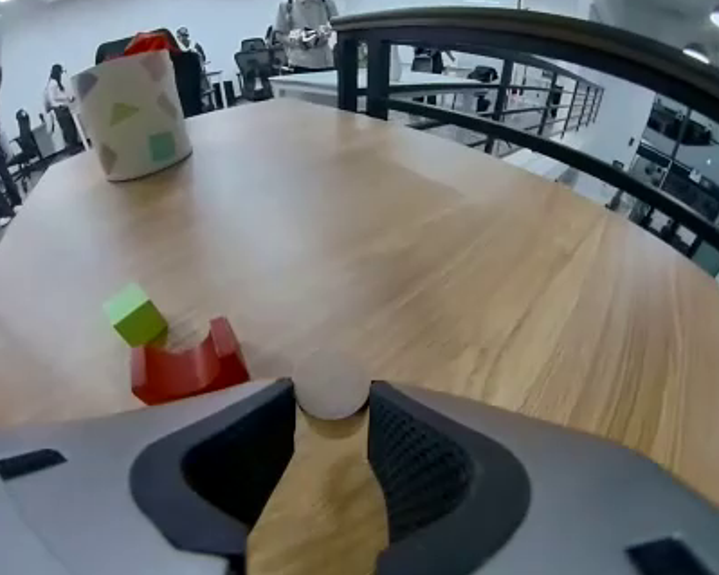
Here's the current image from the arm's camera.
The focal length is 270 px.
[request] The pale round block seen at [336, 392] and the spot at [509, 226]: distance (centimeters)? Answer in a sentence.
[reply] Going straight from the pale round block seen at [336, 392] to the spot at [509, 226] covers 27.1 centimeters.
[request] Find the green cube and give the pixel.
[reply] [139, 316]
[request] Which is more close to camera, the spot at [190, 229] or the spot at [296, 177]? Answer in a sentence.
[reply] Of the spot at [190, 229] and the spot at [296, 177], the one in front from the camera's view is the spot at [190, 229].
